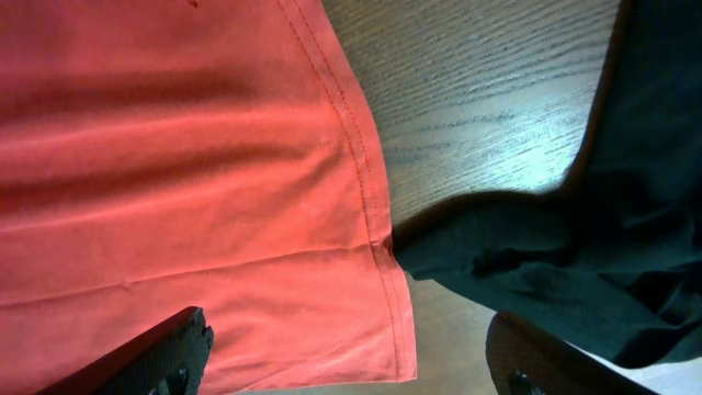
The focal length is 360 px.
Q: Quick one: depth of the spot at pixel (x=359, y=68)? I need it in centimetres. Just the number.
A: 16.2
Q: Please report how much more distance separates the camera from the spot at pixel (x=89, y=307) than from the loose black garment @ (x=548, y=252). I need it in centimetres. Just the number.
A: 3.1
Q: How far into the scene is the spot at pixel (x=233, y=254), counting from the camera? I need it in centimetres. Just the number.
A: 21.1
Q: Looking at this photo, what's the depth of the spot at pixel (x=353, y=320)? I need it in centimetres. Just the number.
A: 24.5
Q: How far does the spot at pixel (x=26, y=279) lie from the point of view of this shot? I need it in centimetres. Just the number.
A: 21.3
